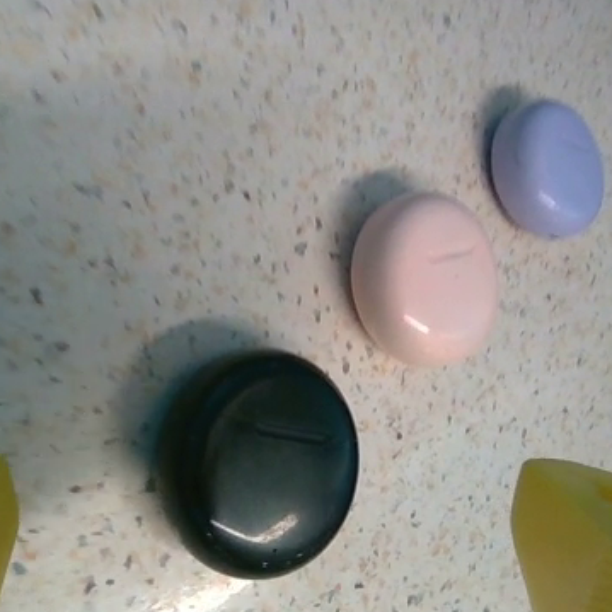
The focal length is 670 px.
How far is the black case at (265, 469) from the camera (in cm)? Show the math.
Physical span ≈ 4.6 cm
Opposite edges: (228, 361), (299, 567)
Span in pixels = √((299 - 228)² + (567 - 361)²) = 218 px
Depth = focal length × physical span / span in pixels = 670 × 4.6 / 218 = 14.1 cm
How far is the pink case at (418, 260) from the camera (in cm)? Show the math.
Physical span ≈ 4.7 cm
Opposite edges: (402, 196), (444, 363)
Span in pixels = √((444 - 402)² + (363 - 196)²) = 172 px
Depth = focal length × physical span / span in pixels = 670 × 4.7 / 172 = 18.3 cm
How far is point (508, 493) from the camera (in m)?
0.211
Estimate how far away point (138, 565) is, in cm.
14.0
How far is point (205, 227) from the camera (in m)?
0.163
